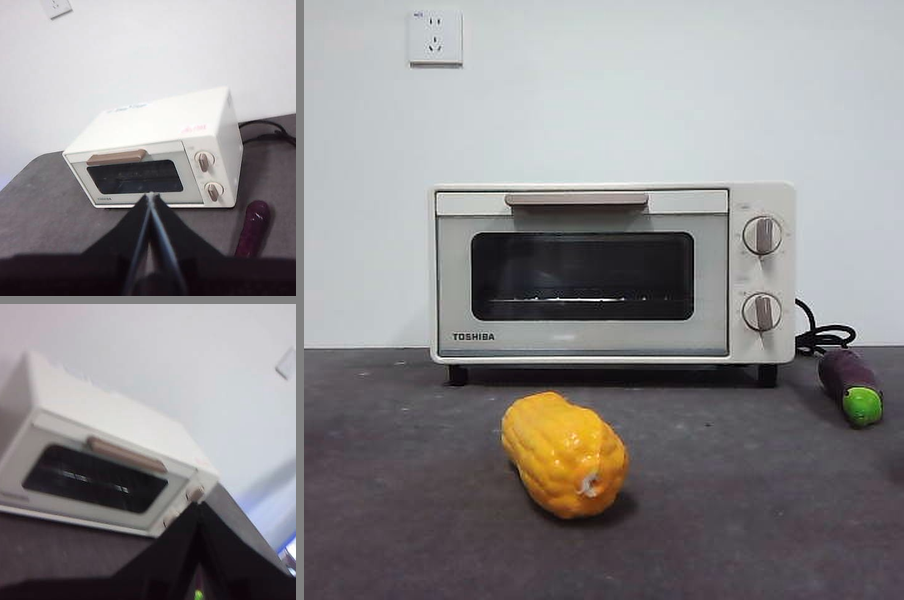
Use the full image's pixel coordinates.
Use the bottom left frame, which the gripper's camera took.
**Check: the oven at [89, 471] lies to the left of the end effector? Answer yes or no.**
Yes

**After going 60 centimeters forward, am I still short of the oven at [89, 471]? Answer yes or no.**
No

